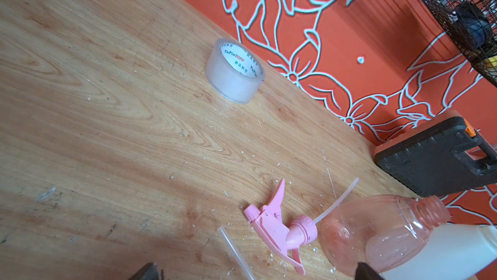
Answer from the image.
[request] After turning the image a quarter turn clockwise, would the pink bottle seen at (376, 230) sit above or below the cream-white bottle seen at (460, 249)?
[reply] above
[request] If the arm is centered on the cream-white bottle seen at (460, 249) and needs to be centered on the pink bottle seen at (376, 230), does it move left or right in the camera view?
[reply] left
